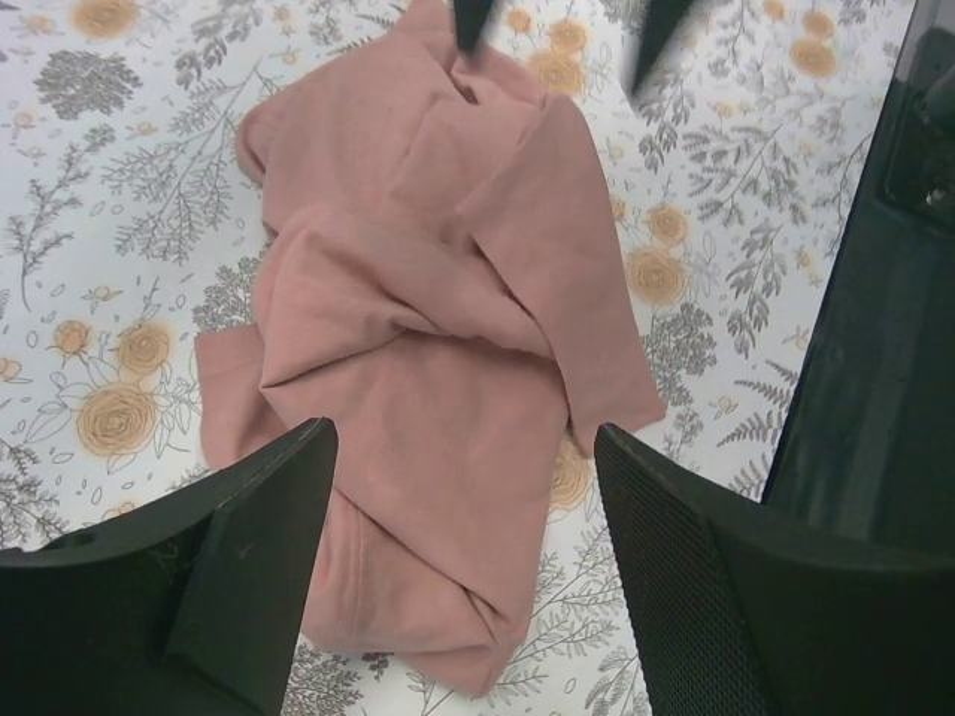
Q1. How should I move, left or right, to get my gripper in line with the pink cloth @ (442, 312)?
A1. Left for the pink cloth @ (442, 312).

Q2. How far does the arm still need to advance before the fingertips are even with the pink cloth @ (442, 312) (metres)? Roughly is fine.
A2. Estimated 0.12 m.

